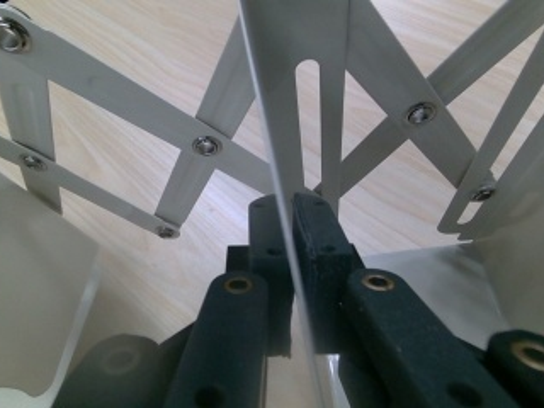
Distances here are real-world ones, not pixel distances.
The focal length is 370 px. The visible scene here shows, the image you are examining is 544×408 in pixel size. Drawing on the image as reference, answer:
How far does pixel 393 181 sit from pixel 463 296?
0.09m

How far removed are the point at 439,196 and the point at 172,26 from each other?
29.1cm

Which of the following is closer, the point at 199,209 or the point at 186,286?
the point at 186,286

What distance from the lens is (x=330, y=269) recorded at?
3.02 inches

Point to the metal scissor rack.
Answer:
(208,145)

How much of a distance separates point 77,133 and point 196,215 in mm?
141

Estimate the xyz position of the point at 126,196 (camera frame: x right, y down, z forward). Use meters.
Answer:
(-0.111, -0.006, 0.277)

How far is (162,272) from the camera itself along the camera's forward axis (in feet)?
0.81

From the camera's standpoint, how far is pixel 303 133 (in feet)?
0.94

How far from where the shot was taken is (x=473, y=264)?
22.9 cm

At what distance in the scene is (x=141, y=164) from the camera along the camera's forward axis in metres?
0.29

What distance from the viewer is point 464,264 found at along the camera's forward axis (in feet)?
0.75

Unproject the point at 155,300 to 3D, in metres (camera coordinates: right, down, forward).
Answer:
(-0.077, 0.063, 0.240)

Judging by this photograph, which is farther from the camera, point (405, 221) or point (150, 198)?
point (150, 198)

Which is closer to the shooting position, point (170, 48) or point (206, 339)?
point (206, 339)

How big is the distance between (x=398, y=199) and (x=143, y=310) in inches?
7.30

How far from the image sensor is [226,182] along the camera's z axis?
274 millimetres

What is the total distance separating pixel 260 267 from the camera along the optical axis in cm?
8.0
